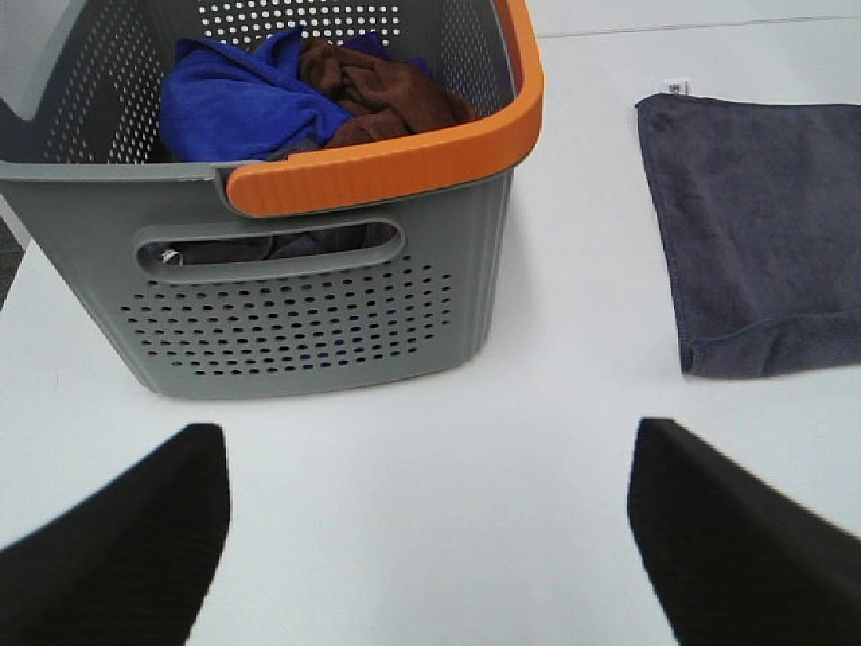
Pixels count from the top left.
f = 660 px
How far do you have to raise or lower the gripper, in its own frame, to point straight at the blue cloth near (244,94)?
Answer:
up: 37 millimetres
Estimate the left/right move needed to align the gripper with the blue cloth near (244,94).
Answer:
left: 123 millimetres
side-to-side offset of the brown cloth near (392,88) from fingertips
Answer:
left: 19 millimetres
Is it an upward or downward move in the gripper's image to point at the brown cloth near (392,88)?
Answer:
up
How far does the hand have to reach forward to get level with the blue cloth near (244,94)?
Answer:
around 385 millimetres
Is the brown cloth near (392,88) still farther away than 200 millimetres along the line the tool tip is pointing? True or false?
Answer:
true
